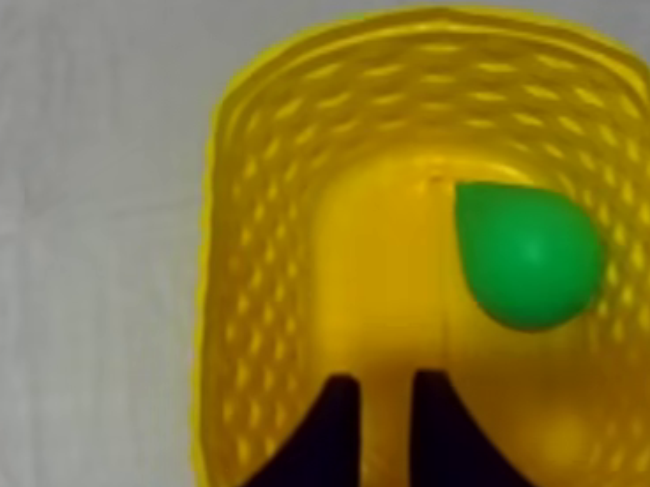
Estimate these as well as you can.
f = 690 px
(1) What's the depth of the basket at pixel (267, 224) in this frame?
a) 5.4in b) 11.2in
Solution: b
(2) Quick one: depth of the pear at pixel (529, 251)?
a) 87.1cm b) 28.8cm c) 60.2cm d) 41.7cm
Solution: b
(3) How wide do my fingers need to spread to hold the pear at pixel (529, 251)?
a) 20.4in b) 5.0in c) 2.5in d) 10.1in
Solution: c
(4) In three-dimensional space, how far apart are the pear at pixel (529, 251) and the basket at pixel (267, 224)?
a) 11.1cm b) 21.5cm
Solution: a
